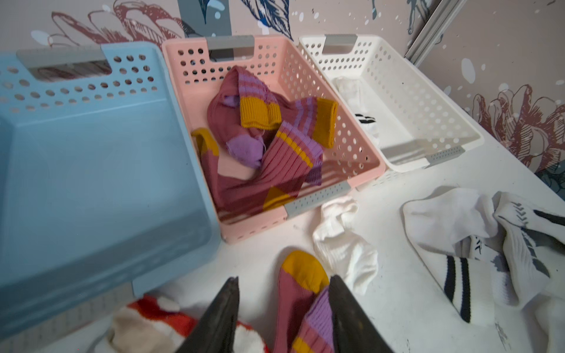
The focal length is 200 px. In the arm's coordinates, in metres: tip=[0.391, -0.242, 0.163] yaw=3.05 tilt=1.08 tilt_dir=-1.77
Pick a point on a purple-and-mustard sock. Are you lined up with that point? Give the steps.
Purple-and-mustard sock: pixel (301, 308)
Spot straight below the gripper: (255, 304)
Error right in the image ≈ 0.049 m
Error up in the image ≈ -0.005 m
Image right, in the arm's axes = (cos(yaw), sin(yaw)) = (cos(3.05), sin(3.05)) = (-0.996, 0.091)
Image up, in the arm's axes = (-sin(yaw), cos(yaw)) = (-0.091, -0.996)
Move = error right × image right + error up × image up = 0.049 × (-0.996, 0.091) + (-0.005) × (-0.091, -0.996) = (-0.048, 0.009) m
New position = tip + move = (0.391, -0.242) + (-0.048, 0.009) = (0.343, -0.233) m
Distance to move = √((-0.048)² + 0.009²) = 0.049 m
Lined up (within 0.02 m)? 0.049 ≥ 0.02, so no
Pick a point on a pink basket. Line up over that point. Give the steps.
Pink basket: pixel (318, 195)
Spot straight below the gripper: (255, 304)
Error right in the image ≈ 0.051 m
Error up in the image ≈ 0.085 m
Image right, in the arm's axes = (cos(yaw), sin(yaw)) = (cos(3.05), sin(3.05)) = (-0.996, 0.091)
Image up, in the arm's axes = (-sin(yaw), cos(yaw)) = (-0.091, -0.996)
Move = error right × image right + error up × image up = 0.051 × (-0.996, 0.091) + 0.085 × (-0.091, -0.996) = (-0.059, -0.080) m
New position = tip + move = (0.391, -0.242) + (-0.059, -0.080) = (0.332, -0.322) m
Distance to move = √((-0.059)² + (-0.080)²) = 0.099 m
Lined up already (within 0.02 m)? 0.099 ≥ 0.02, so no
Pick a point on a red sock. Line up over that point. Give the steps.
Red sock: pixel (180, 321)
Spot straight below the gripper: (255, 304)
Error right in the image ≈ -0.072 m
Error up in the image ≈ -0.014 m
Image right, in the arm's axes = (cos(yaw), sin(yaw)) = (cos(3.05), sin(3.05)) = (-0.996, 0.091)
Image up, in the arm's axes = (-sin(yaw), cos(yaw)) = (-0.091, -0.996)
Move = error right × image right + error up × image up = -0.072 × (-0.996, 0.091) + (-0.014) × (-0.091, -0.996) = (0.073, 0.007) m
New position = tip + move = (0.391, -0.242) + (0.073, 0.007) = (0.464, -0.235) m
Distance to move = √(0.073² + 0.007²) = 0.073 m
Lined up already (within 0.02 m)? 0.073 ≥ 0.02, so no
